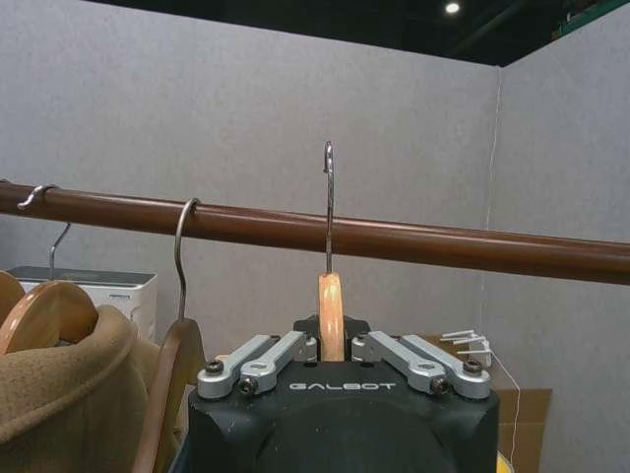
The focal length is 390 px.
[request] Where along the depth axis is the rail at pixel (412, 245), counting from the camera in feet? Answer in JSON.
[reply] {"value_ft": 0.8}
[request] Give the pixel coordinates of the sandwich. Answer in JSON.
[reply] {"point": null}
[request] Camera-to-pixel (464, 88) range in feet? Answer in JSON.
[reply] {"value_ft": 4.9}
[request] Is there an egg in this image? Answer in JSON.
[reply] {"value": false}
